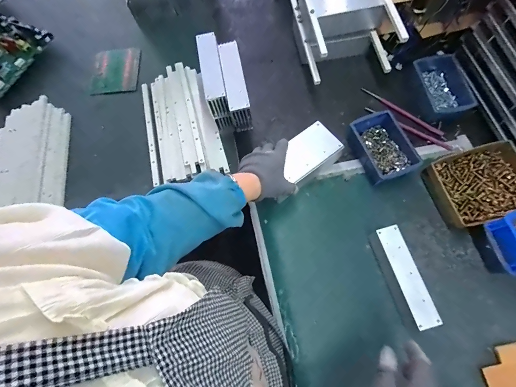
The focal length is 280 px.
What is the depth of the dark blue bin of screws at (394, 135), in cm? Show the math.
Edges: (363, 116), (400, 177)
Actual size ≈ 14.9 cm
Apparent size = sqrt((400 - 363)^2 + (177 - 116)^2) = 71 px
Depth = focal length * actual size / apparent size = 280 * 14.9 / 71 = 58.8 cm
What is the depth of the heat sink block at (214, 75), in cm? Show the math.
Edges: (204, 33), (219, 119)
Actual size ≈ 18.3 cm
Apparent size = sqrt((219 - 204)^2 + (119 - 33)^2) = 87 px
Depth = focal length * actual size / apparent size = 280 * 18.3 / 87 = 58.9 cm
